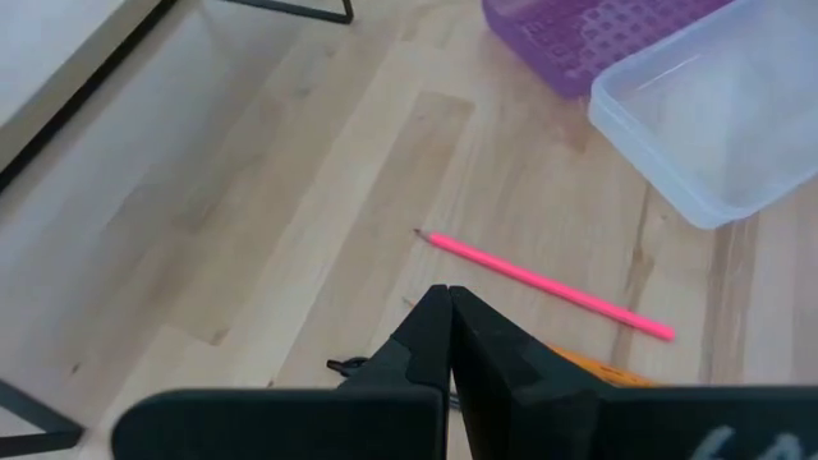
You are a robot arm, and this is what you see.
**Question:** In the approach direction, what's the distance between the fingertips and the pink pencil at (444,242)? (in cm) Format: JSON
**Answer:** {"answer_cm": 16.8}

